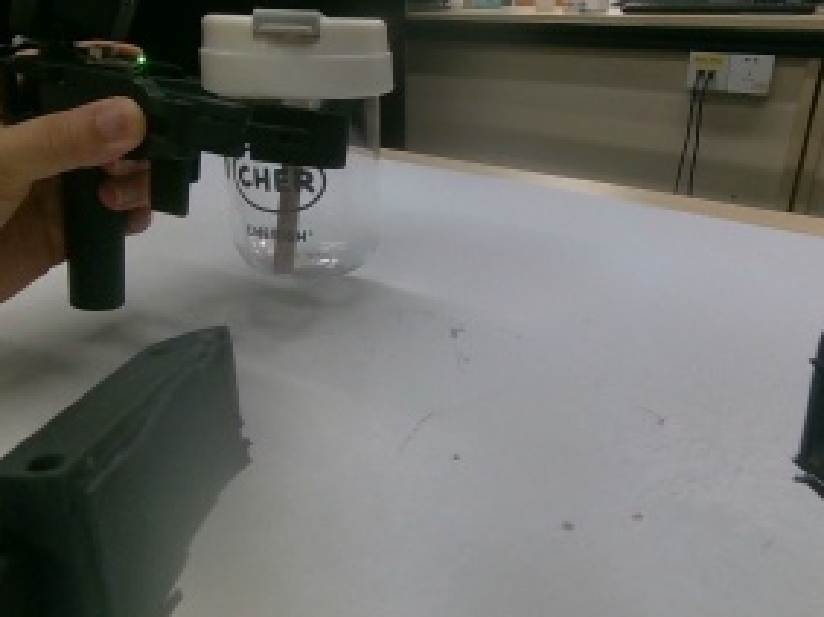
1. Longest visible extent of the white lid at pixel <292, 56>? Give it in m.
0.077
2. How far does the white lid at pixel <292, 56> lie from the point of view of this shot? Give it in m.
0.252
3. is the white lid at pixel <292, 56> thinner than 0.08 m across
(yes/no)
yes
